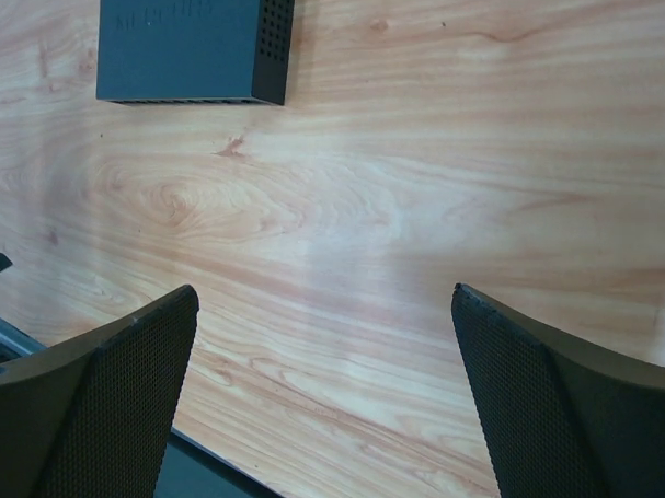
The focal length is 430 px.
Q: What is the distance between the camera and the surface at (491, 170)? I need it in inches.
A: 6.8 in.
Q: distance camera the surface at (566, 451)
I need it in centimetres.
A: 8.1 cm.
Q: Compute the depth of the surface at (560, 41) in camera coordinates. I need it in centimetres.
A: 15.5 cm.
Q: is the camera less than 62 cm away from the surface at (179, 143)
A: Yes.
